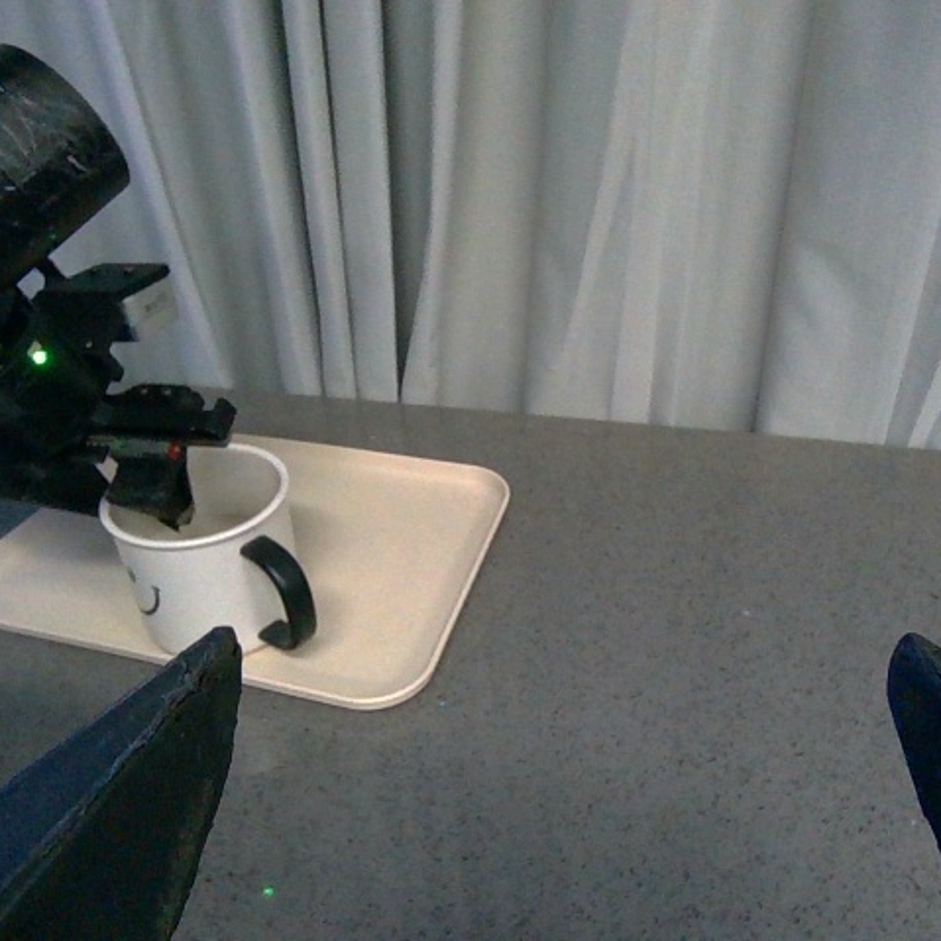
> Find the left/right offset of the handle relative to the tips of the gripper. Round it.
12 centimetres left
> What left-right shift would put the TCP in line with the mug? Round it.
15 centimetres left
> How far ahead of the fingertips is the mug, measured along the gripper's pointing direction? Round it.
25 centimetres
